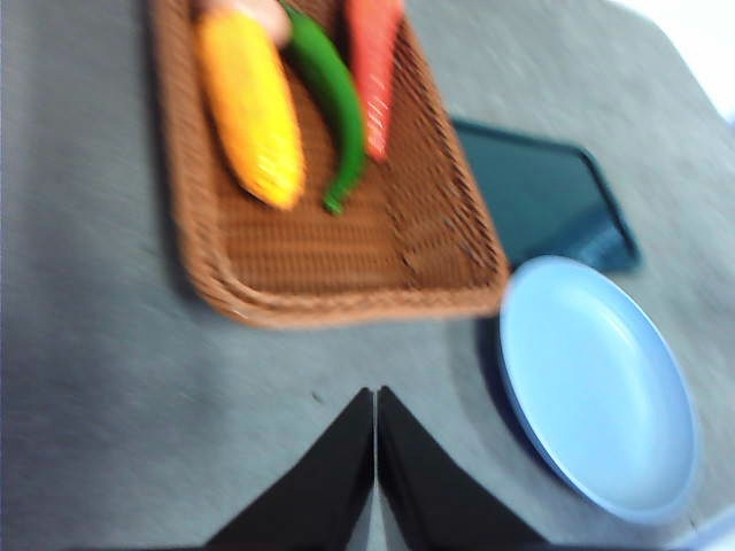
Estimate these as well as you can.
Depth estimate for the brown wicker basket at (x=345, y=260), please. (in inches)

~13.4 in

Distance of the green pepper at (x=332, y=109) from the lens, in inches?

~14.9 in

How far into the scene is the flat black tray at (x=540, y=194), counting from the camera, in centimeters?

~51.2 cm

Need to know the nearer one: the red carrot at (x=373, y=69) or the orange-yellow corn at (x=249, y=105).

The orange-yellow corn

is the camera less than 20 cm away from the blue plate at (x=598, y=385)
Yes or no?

No

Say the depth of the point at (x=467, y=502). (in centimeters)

~7.5 cm

